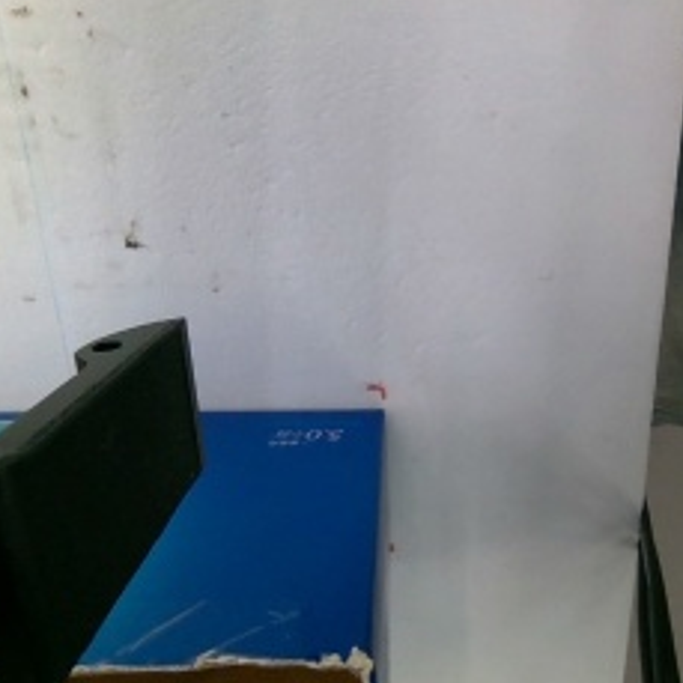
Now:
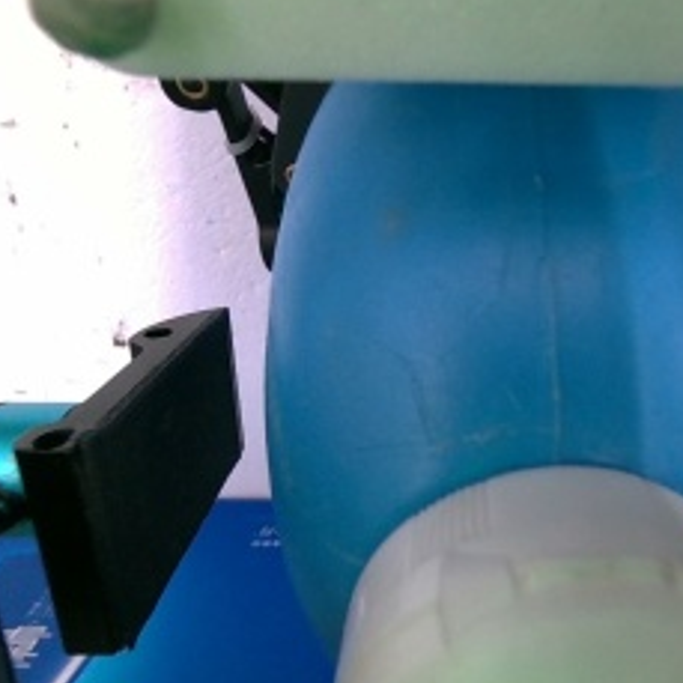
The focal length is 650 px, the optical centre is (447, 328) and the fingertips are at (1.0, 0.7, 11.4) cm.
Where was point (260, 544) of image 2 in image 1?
[278, 443]
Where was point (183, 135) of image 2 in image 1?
[199, 23]
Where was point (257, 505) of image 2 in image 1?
[271, 414]
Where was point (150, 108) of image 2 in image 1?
out of view
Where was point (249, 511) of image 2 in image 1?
[263, 419]
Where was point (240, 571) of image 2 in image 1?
[260, 467]
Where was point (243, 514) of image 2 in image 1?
[258, 422]
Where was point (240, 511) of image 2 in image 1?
[255, 420]
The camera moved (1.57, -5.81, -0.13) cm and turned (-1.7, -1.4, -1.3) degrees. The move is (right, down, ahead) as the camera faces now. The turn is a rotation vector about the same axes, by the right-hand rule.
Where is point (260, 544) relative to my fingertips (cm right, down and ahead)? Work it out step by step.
Match in image 1: (278, 443)
Lens distortion: small
With the camera's turn undone = (278, 443) rotated by (1.7, 1.4, 1.3) degrees = (293, 419)
Disparity in y = 419 - 544 = -125 px
Pixels from centre = 419 - 328 = 91 px
Depth = (focal length · move down - pixels from centre · move ahead) / disparity = (650 · (-5.81) - 91 · (-0.13)) / (-125) = (-3776.5 - (-11.83)) / (-125) = -3764.67 / (-125) = 30.1 cm
Right of the camera = (x - centre x) · depth / focal length = (260 - 447) · 30.1 / 650 = -8.7 cm
Down from the camera = (y - centre y) · depth / focal length = (544 - 328) · 30.1 / 650 = 10.0 cm
From the fingertips = (right, down, depth) - fingertips = (-8.7, 10.0, 30.1) - (1.0, 0.7, 11.4) = (-9.7, 9.3, 18.7) cm
Would the fingertips close on that exact spot? no
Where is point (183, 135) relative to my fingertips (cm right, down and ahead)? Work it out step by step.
Match in image 1: (199, 23)
Lens distortion: small
With the camera's turn undone = (199, 23) rotated by (1.7, 1.4, 1.3) degrees = (221, -3)
Disparity in y = -3 - 135 = -138 px
Pixels from centre = -3 - 328 = -331 px
Depth = (focal length · move down - pixels from centre · move ahead) / disparity = (650 · (-5.81) - (-331) · (-0.13)) / (-138) = (-3776.5 - 43.03) / (-138) = -3819.53 / (-138) = 27.7 cm
Right of the camera ≈ -11.4 cm
Down from the camera ≈ -8.3 cm
From the fingertips = (right, down, depth) - fingertips = (-11.4, -8.3, 27.7) - (1.0, 0.7, 11.4) = (-12.4, -9.0, 16.3) cm
Would the fingertips close on that exact spot? no
